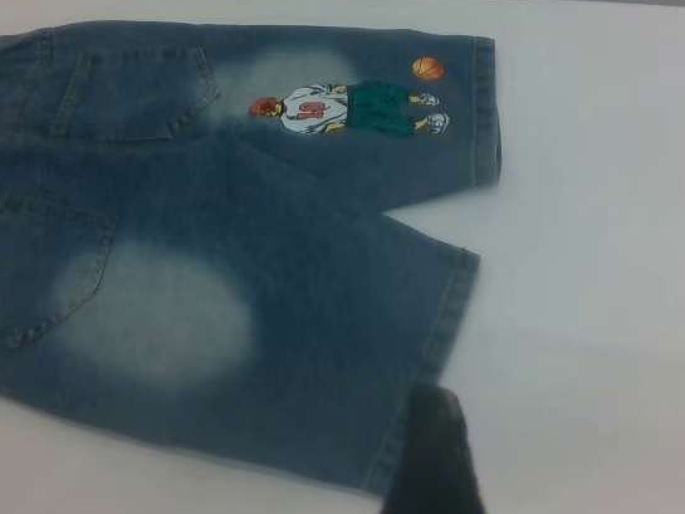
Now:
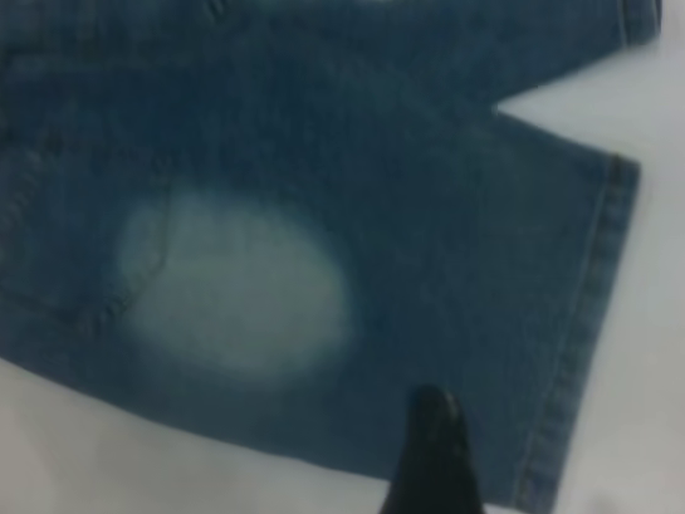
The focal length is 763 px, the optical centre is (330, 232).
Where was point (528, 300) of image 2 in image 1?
[393, 341]
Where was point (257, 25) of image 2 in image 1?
[205, 138]
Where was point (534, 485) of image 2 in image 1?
[384, 472]
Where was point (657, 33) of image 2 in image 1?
[497, 181]
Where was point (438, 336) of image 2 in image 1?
[321, 361]
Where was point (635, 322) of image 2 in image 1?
[470, 361]
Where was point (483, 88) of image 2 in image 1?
[373, 199]
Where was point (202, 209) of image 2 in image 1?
[139, 257]
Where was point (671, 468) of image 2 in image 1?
[490, 463]
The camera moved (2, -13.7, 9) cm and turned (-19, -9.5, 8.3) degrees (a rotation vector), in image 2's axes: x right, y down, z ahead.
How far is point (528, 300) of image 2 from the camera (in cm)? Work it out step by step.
Same point in image 1: (393, 341)
Lens distortion: small
Corrected for the turn = (393, 341) rotated by (19, 9.5, -8.3) degrees = (522, 65)
Disparity in y = 65 - 300 = -235 px
Pixels from centre = 65 - 232 = -167 px
Depth = (focal length * move down - pixels from centre * move ahead) / disparity = (763 * (-13.7) - (-167) * 9) / (-235) = (-10453.1 - (-1503)) / (-235) = -8950.1 / (-235) = 38.1 cm
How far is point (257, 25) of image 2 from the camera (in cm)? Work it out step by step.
Same point in image 1: (205, 138)
Lens distortion: small
Corrected for the turn = (205, 138) rotated by (19, 9.5, -8.3) degrees = (295, -124)
Disparity in y = -124 - 25 = -149 px
Pixels from centre = -124 - 232 = -356 px
Depth = (focal length * move down - pixels from centre * move ahead) / disparity = (763 * (-13.7) - (-356) * 9) / (-149) = (-10453.1 - (-3204)) / (-149) = -7249.1 / (-149) = 48.7 cm
